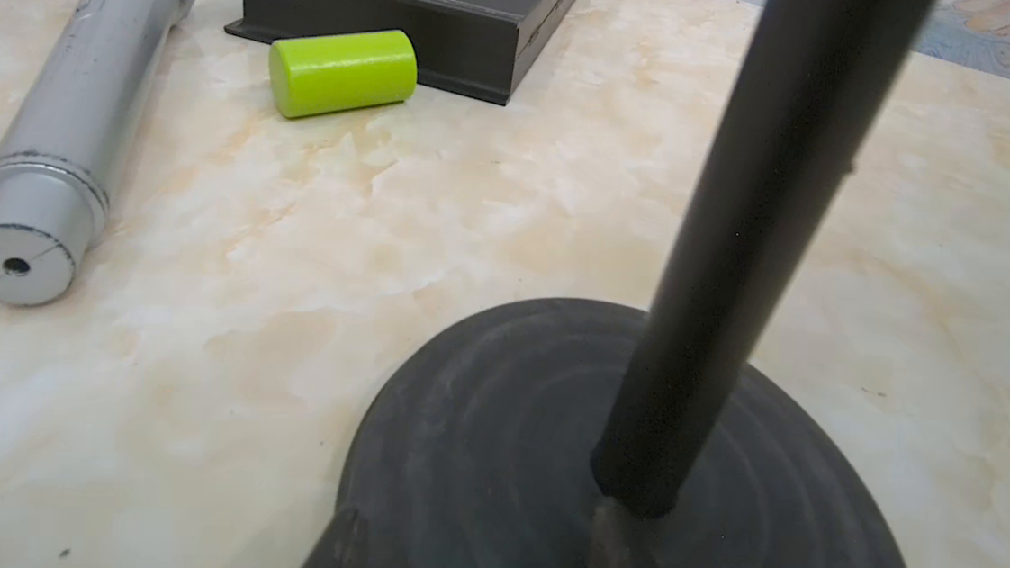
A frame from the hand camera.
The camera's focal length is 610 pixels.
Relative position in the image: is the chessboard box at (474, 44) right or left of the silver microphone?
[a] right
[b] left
a
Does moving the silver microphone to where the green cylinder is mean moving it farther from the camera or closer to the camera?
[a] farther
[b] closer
a
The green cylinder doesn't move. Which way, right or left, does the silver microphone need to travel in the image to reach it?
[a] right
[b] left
a
